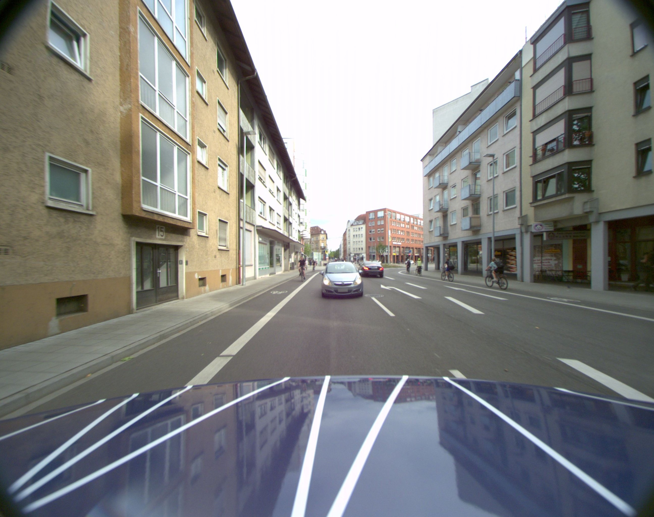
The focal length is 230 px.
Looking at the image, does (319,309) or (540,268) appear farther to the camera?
(540,268)

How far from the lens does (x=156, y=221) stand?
262 inches

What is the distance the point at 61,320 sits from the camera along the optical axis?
466 centimetres

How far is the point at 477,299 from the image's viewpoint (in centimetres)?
988

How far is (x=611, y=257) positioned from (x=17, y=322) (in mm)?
23354

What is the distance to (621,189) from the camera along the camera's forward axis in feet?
33.6

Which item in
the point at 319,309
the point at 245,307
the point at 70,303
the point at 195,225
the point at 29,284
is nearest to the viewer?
the point at 29,284

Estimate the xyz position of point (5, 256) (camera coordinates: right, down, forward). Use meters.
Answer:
(-5.27, -0.07, 3.75)

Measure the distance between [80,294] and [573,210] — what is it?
1910 cm

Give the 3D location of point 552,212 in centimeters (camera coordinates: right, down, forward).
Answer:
(1239, -265, 1267)

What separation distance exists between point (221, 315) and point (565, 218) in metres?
16.9

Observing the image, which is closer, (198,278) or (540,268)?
(198,278)

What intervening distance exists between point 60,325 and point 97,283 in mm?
1012

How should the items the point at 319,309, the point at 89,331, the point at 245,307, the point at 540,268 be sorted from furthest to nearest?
1. the point at 540,268
2. the point at 245,307
3. the point at 319,309
4. the point at 89,331

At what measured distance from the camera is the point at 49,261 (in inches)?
171

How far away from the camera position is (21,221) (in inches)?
156

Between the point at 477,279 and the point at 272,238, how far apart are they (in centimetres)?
1847

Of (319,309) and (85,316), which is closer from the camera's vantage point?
(85,316)

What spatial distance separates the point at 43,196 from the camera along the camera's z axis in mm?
4312

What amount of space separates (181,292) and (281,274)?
54.6ft

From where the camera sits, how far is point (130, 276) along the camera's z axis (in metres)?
6.05

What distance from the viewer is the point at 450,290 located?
13.1 metres

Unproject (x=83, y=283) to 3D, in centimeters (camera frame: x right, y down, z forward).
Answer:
(-526, 49, 493)
